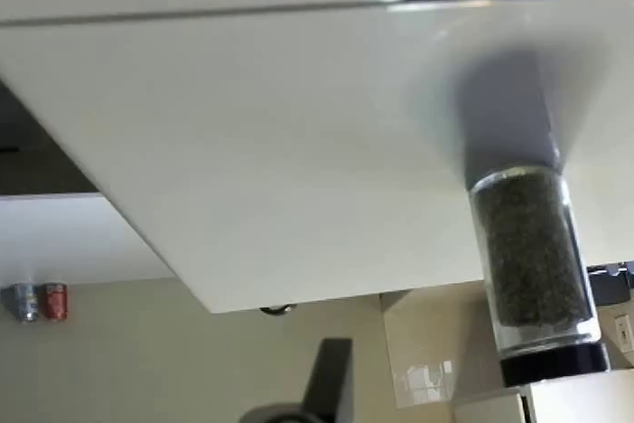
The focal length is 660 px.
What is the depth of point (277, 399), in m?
2.360
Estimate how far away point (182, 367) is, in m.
2.295
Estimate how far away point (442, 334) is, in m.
2.627
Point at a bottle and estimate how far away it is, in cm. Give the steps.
Position in the image: (530, 248)
Edge pixels: (513, 166), (556, 377)
Apparent size = sqrt((556 - 513)^2 + (377 - 166)^2) = 215 px
True size ≈ 8.8 cm
Distance = focal length * true size / apparent size = 660 * 8.8 / 215 = 27.0 cm
